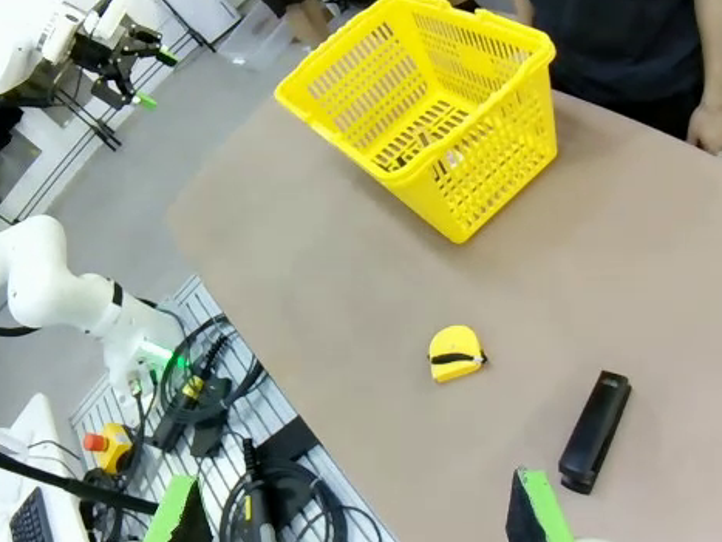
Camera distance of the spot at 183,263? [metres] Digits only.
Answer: 2.660
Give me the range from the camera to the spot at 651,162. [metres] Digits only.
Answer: 0.644
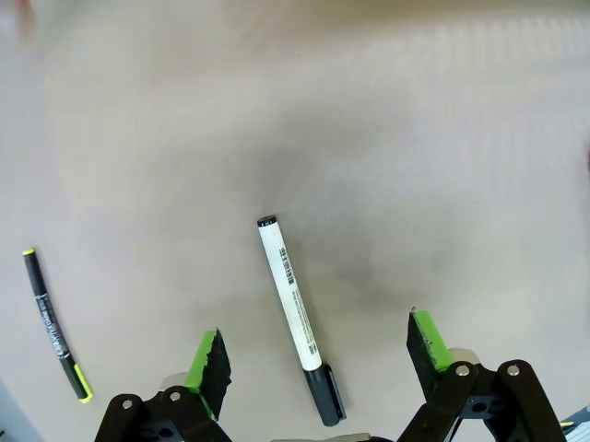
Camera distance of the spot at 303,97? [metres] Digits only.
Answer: 0.154
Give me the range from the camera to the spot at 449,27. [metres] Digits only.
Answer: 0.138
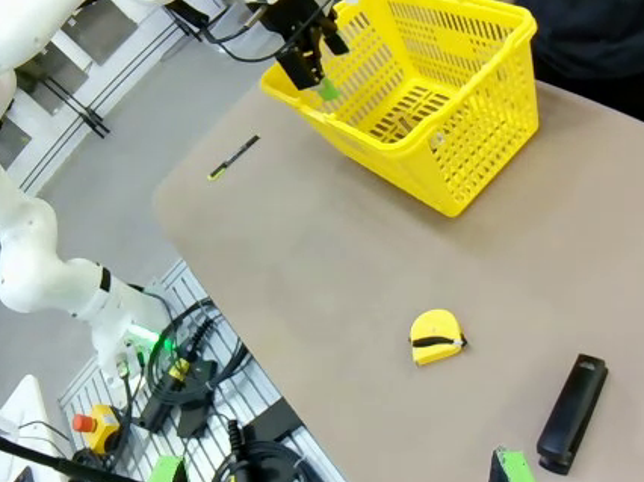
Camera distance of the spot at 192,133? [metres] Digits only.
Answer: 3.219
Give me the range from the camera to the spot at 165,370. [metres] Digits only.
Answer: 1.048
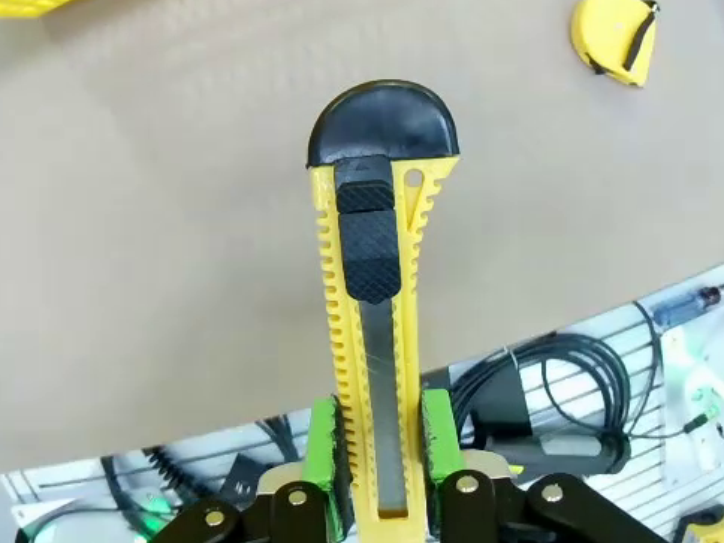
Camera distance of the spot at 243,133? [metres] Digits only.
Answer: 0.333
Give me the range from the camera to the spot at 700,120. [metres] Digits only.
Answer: 0.344
